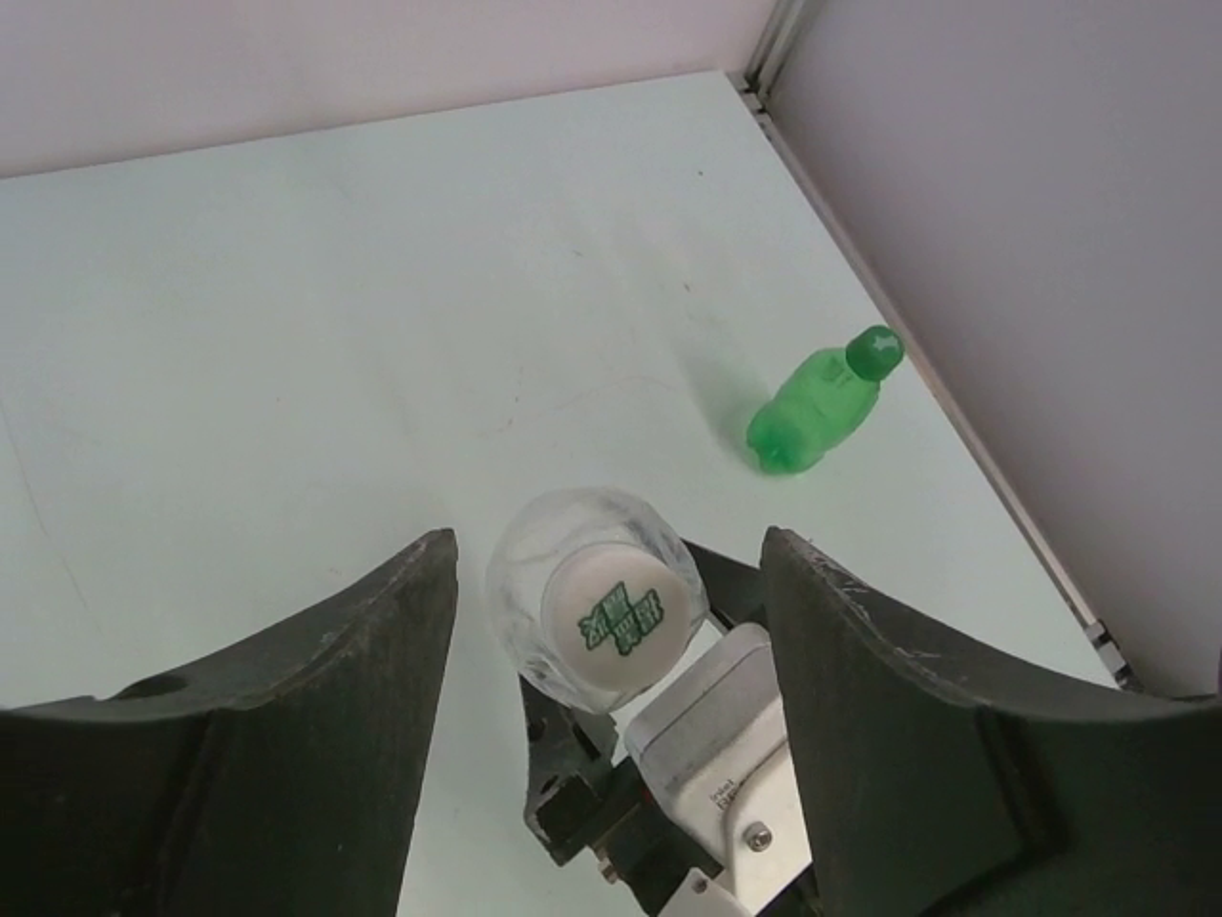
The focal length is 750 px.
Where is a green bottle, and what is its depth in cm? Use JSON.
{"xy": [829, 392], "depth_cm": 50.1}
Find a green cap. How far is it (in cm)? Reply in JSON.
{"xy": [875, 352], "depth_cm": 45.7}
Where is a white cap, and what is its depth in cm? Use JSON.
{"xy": [617, 606], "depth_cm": 15.4}
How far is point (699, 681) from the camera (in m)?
0.164
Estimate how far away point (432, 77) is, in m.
0.631
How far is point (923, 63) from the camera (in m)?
0.647
